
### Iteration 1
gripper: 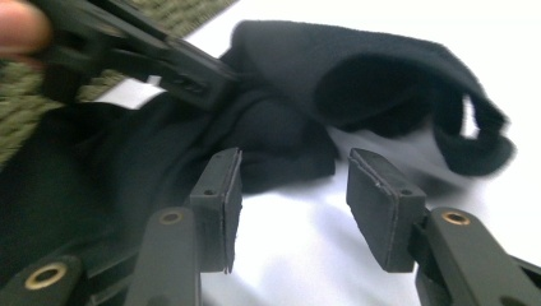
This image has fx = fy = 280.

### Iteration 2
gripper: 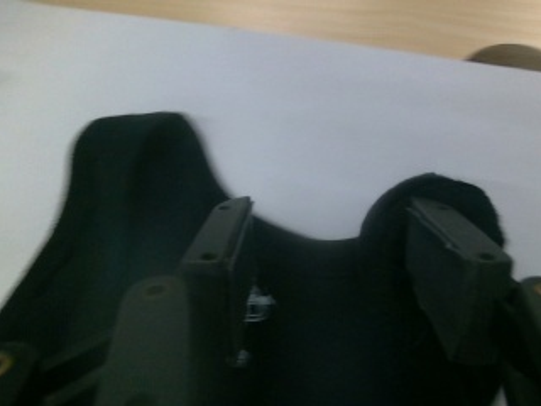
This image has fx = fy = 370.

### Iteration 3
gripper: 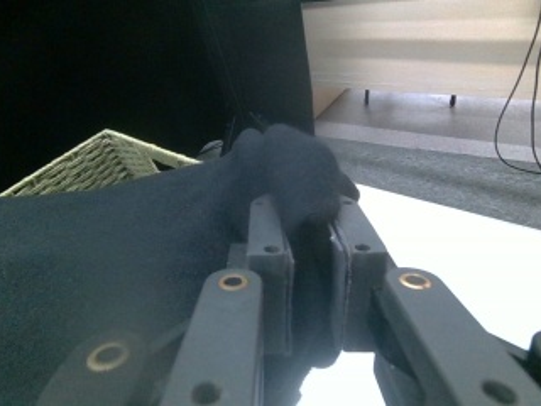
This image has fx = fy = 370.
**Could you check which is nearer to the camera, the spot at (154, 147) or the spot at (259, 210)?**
The spot at (259, 210).

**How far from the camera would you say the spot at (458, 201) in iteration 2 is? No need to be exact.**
Around 11 cm.

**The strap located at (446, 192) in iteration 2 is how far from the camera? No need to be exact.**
Around 12 cm.

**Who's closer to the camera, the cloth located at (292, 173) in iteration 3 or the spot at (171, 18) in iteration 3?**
The cloth located at (292, 173) in iteration 3.

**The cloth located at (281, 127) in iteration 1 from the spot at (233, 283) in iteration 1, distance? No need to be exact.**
Around 8 cm.

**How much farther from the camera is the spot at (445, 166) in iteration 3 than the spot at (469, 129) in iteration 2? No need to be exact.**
130 cm.

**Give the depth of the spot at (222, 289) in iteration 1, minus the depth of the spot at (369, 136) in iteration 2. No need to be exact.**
-3 cm.

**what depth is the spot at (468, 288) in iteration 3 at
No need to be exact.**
Around 33 cm.

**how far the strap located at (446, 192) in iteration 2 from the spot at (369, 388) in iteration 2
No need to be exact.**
Around 7 cm.

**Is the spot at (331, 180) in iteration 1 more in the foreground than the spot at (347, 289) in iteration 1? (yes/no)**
No.

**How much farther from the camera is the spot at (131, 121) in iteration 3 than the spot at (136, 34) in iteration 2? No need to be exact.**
112 cm.

